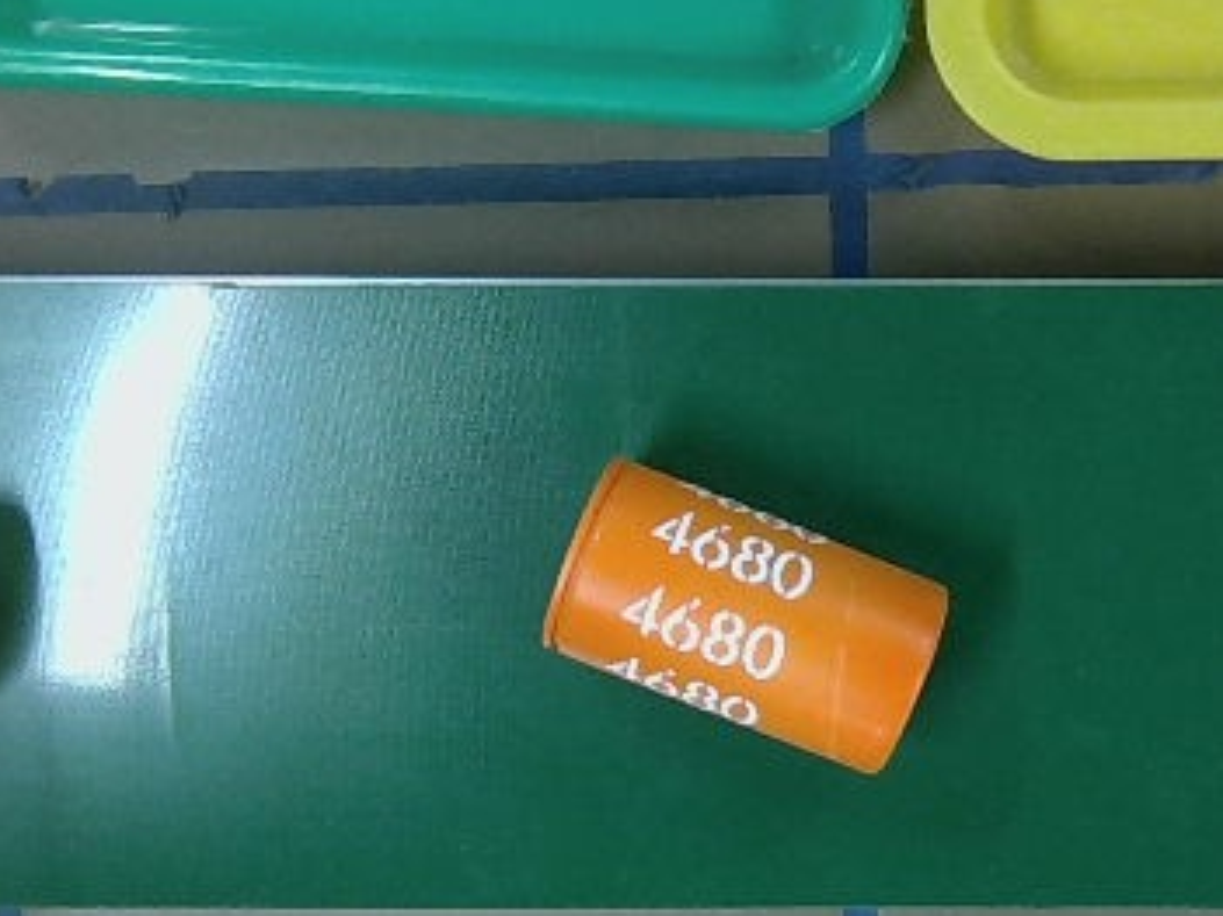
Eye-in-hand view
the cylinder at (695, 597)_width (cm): 5
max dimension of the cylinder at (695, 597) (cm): 8
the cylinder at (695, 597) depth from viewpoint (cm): 35
